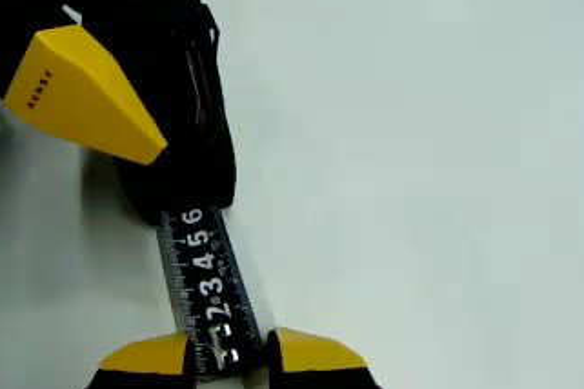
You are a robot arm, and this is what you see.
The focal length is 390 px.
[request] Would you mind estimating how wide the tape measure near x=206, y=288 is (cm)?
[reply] 2.5 cm.
